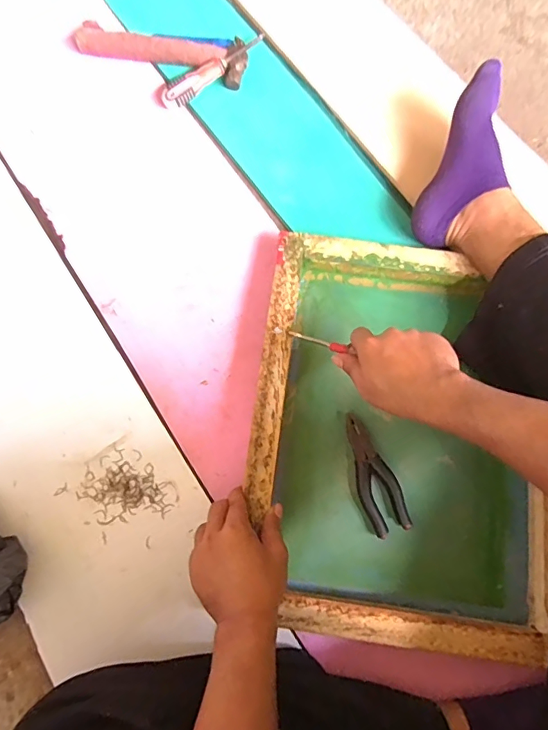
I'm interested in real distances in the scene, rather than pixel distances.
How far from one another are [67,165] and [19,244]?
0.136m

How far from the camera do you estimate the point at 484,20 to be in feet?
2.559

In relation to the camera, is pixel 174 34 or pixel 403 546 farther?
pixel 174 34

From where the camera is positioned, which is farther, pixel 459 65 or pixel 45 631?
pixel 459 65

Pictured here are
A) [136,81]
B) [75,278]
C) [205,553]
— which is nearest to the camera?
[205,553]

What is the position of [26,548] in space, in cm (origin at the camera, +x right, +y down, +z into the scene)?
(-28.5, 21.2, 55.5)

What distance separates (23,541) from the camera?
555mm

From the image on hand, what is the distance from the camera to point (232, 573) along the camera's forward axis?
459mm

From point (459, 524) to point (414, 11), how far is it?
0.794 meters

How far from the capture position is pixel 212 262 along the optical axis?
666 mm

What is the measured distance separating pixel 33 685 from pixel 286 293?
1.762ft

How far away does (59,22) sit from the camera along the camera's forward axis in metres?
0.753

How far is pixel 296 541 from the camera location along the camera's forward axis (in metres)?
0.554

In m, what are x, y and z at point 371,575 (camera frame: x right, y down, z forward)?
(0.111, 0.238, 0.544)

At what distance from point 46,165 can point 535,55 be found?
0.769 meters

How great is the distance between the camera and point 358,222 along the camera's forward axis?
67.3cm

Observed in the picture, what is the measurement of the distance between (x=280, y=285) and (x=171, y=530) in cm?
32.7

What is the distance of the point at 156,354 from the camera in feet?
2.032

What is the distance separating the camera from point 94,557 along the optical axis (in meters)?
0.556

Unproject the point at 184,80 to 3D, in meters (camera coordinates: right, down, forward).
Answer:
(-0.130, -0.412, 0.696)

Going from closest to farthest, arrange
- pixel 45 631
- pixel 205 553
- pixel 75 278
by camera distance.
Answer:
pixel 205 553 < pixel 45 631 < pixel 75 278

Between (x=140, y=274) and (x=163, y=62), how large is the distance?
34.7cm

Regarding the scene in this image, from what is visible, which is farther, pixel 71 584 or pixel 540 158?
pixel 540 158
